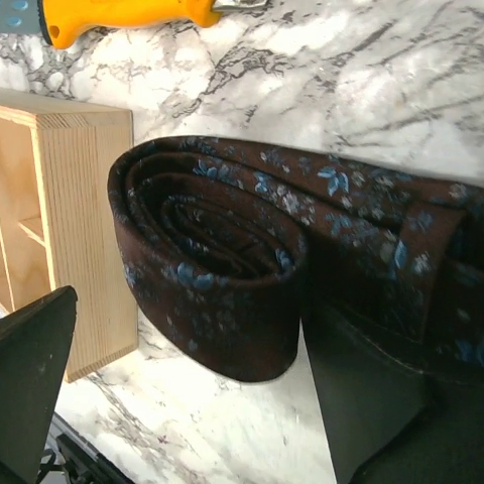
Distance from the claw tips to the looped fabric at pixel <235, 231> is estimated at 3.1 centimetres.
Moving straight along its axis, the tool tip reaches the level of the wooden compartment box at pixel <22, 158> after 12.6 centimetres.
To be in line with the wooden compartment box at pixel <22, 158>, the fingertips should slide 11.2 centimetres left.
